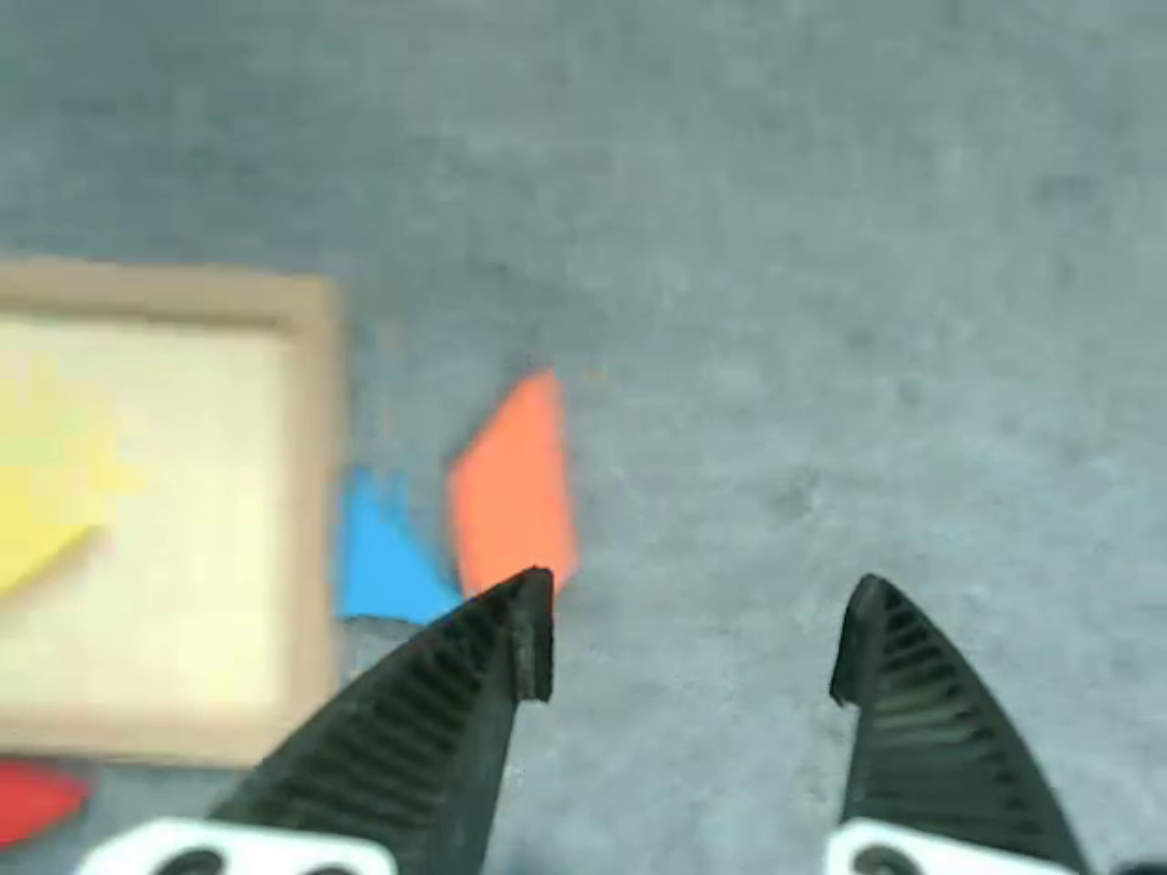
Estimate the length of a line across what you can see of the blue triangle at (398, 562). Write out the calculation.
Physical size ≈ 3.5 cm
Edge pixels: (398, 478), (398, 618)
Size in pixels = 618 - 478 = 140 px
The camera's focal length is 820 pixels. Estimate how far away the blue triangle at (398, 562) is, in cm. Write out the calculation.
Distance = focal length × physical size / size in pixels = 820 × 3.5 / 140 = 20.5 cm
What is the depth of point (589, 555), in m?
0.208
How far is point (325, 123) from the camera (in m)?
0.203
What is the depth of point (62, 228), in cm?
20.3
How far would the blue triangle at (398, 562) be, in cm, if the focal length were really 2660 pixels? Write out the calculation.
Distance = focal length × physical size / size in pixels = 2660 × 3.5 / 140 = 66.5 cm
